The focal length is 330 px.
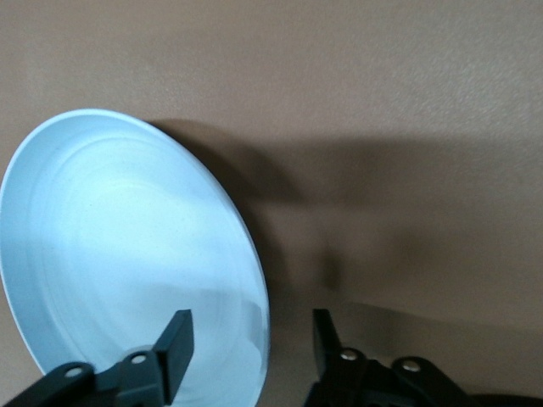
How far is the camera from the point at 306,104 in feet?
0.492

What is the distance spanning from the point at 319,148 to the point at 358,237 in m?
0.045

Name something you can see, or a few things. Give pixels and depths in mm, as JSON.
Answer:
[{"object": "blue plate", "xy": [128, 253], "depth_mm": 204}]

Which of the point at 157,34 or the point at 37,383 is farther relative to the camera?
the point at 157,34

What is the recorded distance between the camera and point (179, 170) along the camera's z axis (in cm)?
17.5

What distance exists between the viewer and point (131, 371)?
106 millimetres

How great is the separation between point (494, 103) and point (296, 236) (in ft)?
0.325

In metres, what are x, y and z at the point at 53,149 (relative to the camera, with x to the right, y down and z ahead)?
(-0.130, -0.032, 0.191)

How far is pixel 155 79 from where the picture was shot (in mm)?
177

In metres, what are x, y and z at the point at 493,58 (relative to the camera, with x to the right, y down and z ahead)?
(0.082, -0.055, 0.121)

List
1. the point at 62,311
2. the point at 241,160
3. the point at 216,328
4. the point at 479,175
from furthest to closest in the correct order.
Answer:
the point at 62,311 → the point at 216,328 → the point at 241,160 → the point at 479,175

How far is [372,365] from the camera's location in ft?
0.378

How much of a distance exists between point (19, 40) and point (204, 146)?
0.150 meters

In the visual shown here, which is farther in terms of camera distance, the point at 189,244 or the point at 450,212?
the point at 189,244

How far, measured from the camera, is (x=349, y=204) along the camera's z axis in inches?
5.99

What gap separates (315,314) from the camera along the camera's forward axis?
0.487ft

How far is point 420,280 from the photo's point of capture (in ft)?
0.481

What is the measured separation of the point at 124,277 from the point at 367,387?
16.6 cm
